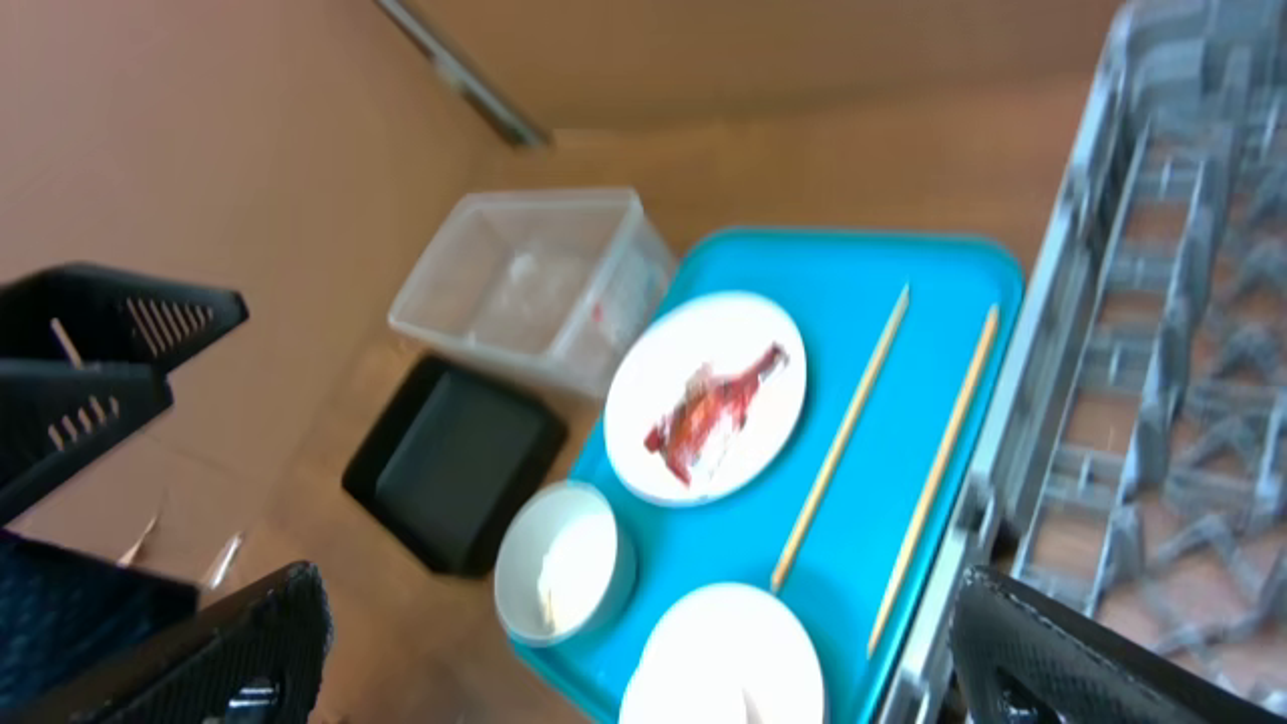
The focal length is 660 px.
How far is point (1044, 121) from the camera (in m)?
0.506
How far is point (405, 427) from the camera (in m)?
0.786
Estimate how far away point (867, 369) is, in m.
0.474
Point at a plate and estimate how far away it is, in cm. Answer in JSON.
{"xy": [716, 334], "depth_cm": 56.8}
